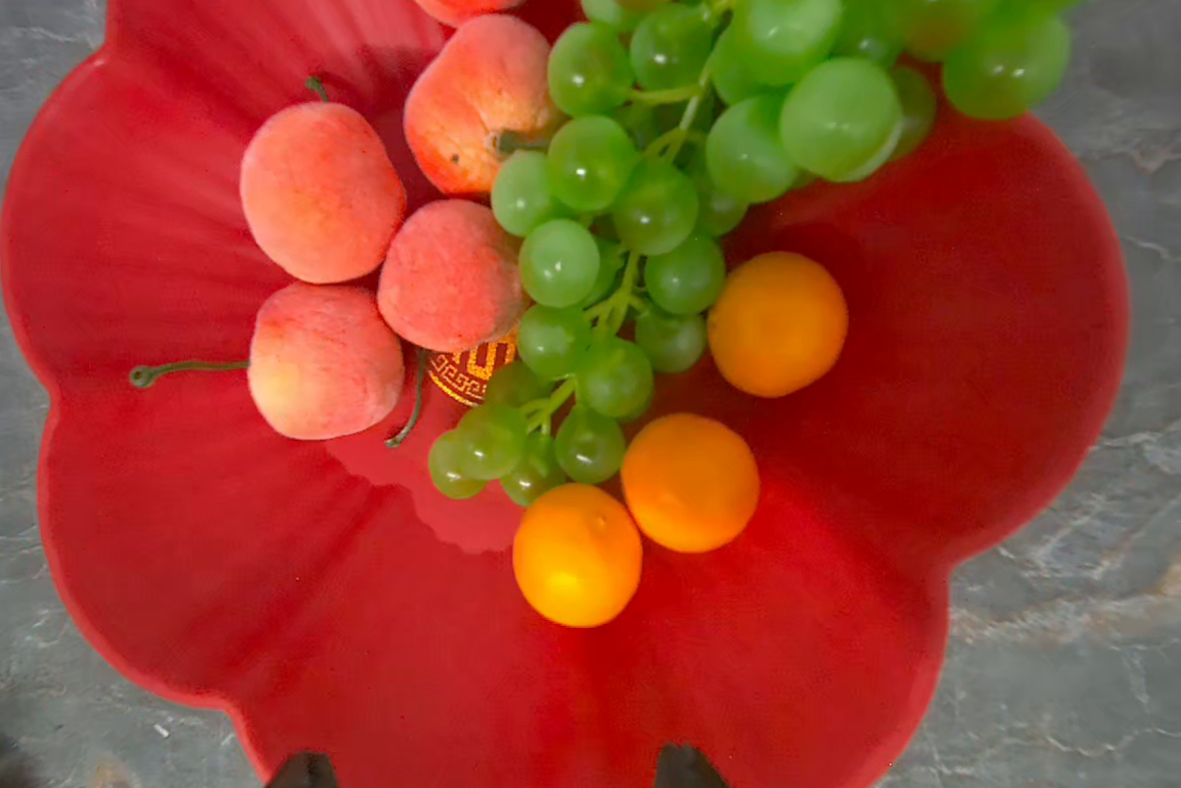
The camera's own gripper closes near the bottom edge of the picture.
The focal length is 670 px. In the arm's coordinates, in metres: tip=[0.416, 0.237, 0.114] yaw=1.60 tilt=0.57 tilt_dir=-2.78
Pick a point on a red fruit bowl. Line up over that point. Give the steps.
Red fruit bowl: at (268, 571)
Where the gripper would land: (563, 634)
Offset right in the picture ≈ -0.082 m
Offset up in the picture ≈ 0.013 m
Picture right, in the arm's axes = (cos(yaw), sin(yaw)) = (cos(1.60), sin(1.60)) = (-0.029, 1.000)
Picture up, in the arm's axes = (-sin(yaw), cos(yaw)) = (-1.000, -0.029)
Move = offset right × picture right + offset up × picture up = -0.082 × (-0.029, 1.000) + 0.013 × (-1.000, -0.029) = (-0.011, -0.082) m
Target = tip + move = (0.416, 0.237) + (-0.011, -0.082) = (0.405, 0.155) m
Distance to move = √((-0.011)² + (-0.082)²) = 0.083 m
Lined up before moving (within 0.02 m)? 0.083 ≥ 0.02, so no
